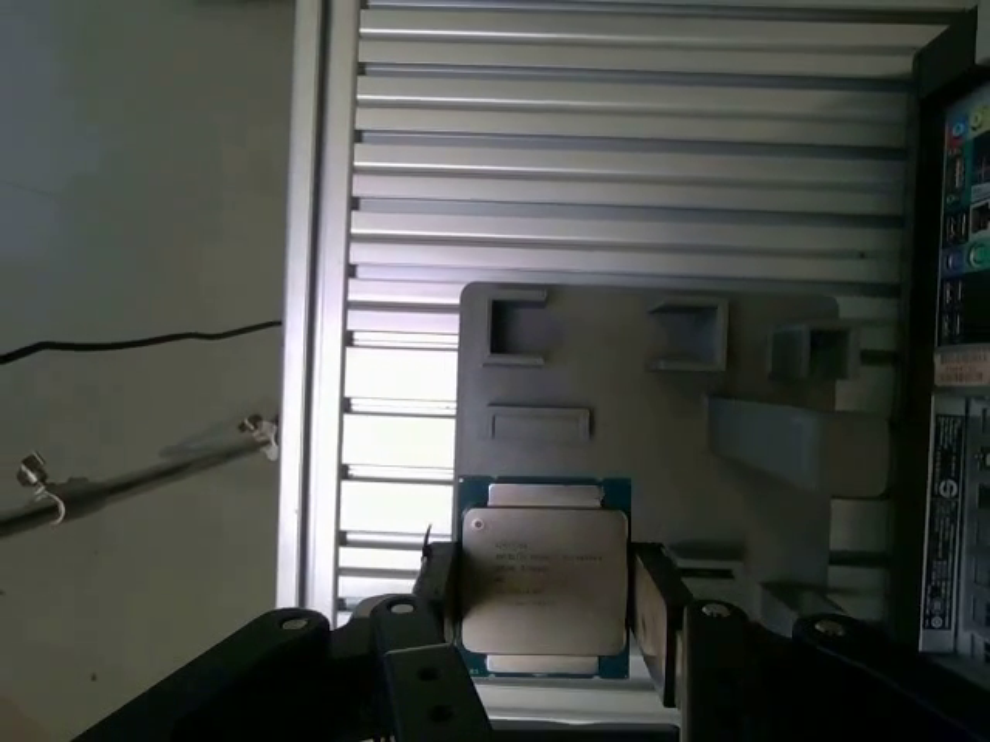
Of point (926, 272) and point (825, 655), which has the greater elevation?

point (825, 655)

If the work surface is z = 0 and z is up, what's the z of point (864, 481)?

approximately 14.2 centimeters

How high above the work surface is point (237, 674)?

approximately 27.0 centimeters

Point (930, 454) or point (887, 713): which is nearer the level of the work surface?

point (930, 454)

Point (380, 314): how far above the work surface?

approximately 0.0 centimeters

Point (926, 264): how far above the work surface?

approximately 1.6 centimeters

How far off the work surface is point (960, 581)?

approximately 1.6 centimeters

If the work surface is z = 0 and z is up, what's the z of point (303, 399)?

approximately 0.0 centimeters

